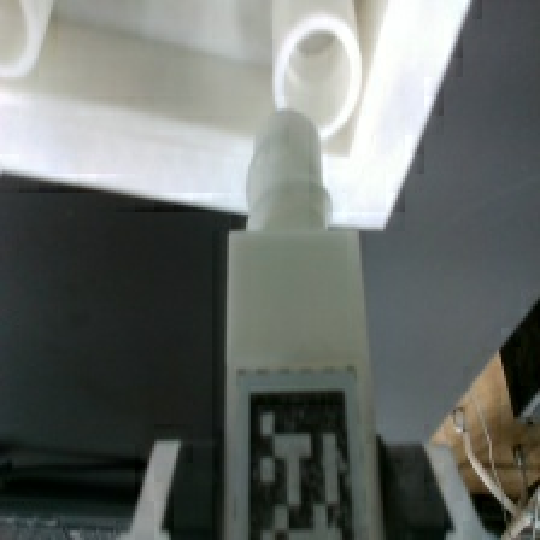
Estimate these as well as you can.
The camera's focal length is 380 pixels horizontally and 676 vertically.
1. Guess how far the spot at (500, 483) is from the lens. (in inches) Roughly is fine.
Approximately 94 inches.
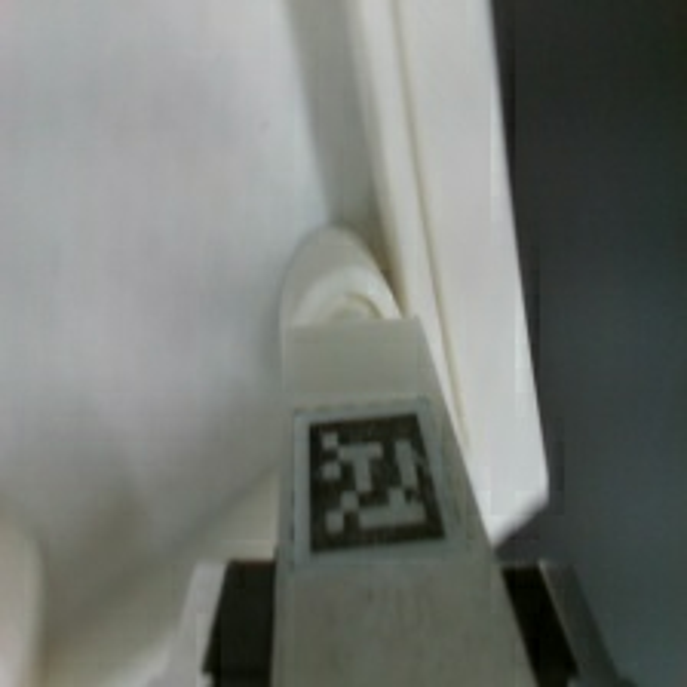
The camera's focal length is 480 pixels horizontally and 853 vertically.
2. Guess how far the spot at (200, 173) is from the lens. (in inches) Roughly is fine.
Approximately 5 inches.
